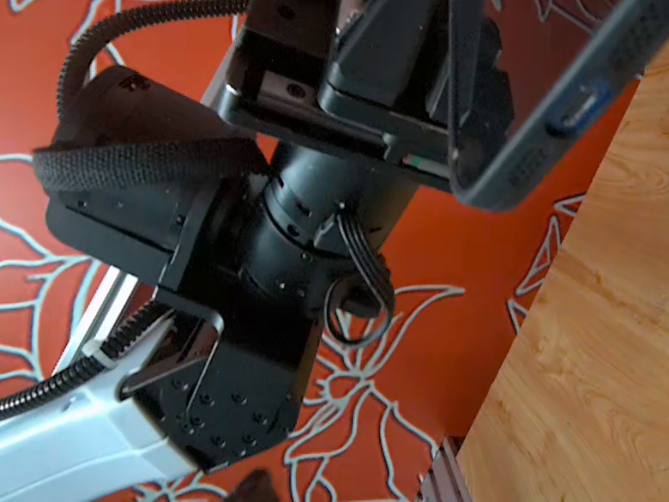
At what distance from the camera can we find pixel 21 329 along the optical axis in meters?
0.734

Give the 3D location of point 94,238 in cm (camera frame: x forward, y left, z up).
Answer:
(25.4, 8.5, 0.7)

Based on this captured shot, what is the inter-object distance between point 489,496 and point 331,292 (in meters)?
0.456

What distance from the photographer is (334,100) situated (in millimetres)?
169

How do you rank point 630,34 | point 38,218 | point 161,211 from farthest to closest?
point 38,218 → point 161,211 → point 630,34

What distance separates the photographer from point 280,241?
23.9 centimetres

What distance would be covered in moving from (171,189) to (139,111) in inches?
1.25

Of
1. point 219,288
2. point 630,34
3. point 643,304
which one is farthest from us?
point 643,304

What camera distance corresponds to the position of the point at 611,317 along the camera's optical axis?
20.29 inches

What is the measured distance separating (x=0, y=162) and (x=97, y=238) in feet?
1.682

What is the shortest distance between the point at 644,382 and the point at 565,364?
0.409 ft

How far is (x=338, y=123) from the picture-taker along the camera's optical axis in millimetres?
184

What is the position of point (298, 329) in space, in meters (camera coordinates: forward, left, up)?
(0.264, 0.012, -0.030)

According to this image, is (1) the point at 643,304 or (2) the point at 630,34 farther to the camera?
(1) the point at 643,304

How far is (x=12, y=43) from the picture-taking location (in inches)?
26.62

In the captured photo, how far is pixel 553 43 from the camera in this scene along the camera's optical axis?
8.2 centimetres

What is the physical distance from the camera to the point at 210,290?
0.876 ft

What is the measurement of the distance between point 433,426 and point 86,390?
554 millimetres

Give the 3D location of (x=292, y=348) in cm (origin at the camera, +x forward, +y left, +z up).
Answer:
(26.2, 1.4, -3.6)

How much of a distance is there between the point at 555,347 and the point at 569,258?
0.104 m

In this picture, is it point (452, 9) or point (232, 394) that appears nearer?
point (452, 9)

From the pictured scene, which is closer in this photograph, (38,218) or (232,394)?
(232,394)

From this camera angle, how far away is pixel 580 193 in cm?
71.6
